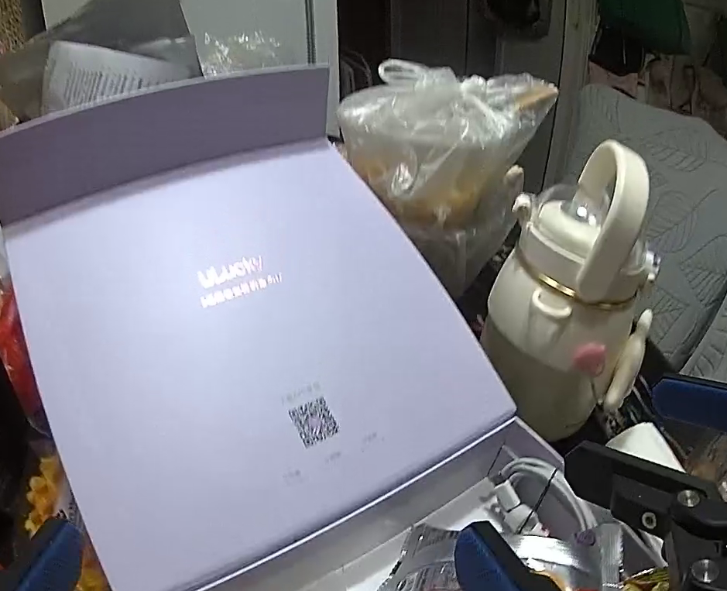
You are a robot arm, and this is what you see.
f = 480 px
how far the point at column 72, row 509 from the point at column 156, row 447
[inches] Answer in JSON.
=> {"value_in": 2.6}
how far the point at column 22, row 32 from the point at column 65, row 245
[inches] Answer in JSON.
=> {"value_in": 18.3}
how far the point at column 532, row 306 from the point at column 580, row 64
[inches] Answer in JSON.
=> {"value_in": 68.5}
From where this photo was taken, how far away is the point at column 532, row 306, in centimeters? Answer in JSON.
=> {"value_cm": 25.5}
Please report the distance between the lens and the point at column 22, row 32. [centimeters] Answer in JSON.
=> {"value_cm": 42.7}
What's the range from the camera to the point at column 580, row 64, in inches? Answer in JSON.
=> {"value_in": 60.4}
